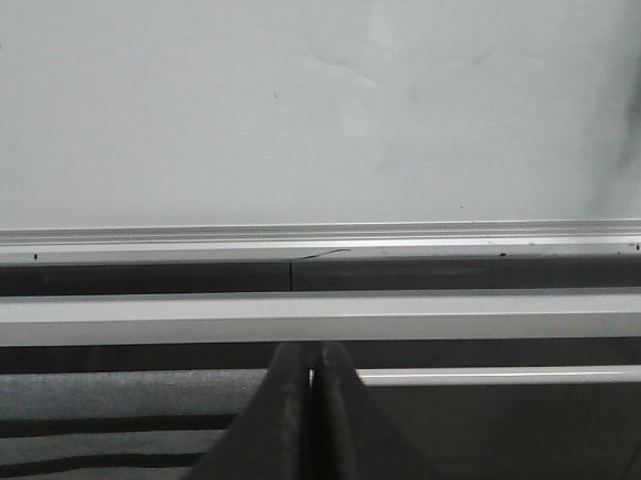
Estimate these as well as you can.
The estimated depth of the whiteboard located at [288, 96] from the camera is 0.220 m.
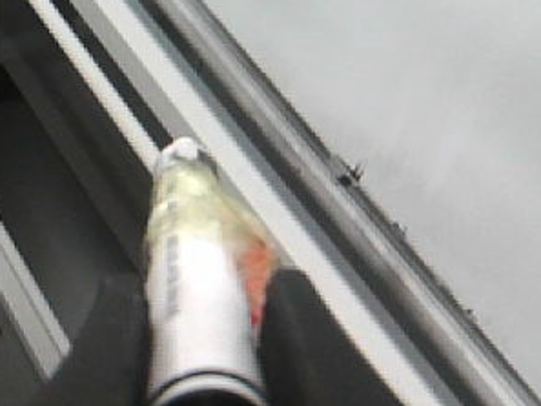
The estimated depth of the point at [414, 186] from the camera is 0.285 m.
